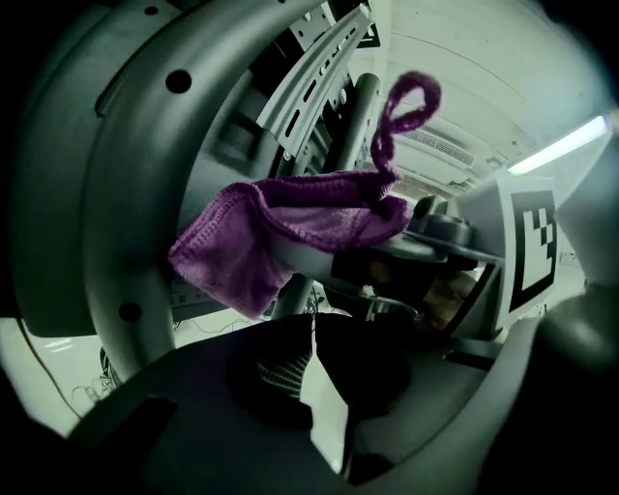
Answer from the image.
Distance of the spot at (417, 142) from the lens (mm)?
I'd say 1358 millimeters.
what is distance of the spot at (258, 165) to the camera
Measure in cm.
Around 17.0 centimeters.
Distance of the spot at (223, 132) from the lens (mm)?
Close to 117 millimeters.
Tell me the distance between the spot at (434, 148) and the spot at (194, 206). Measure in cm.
About 231.0 centimeters apart.
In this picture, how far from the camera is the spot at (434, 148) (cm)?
Its depth is about 129.4 centimeters.
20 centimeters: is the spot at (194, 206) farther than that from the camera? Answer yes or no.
No.
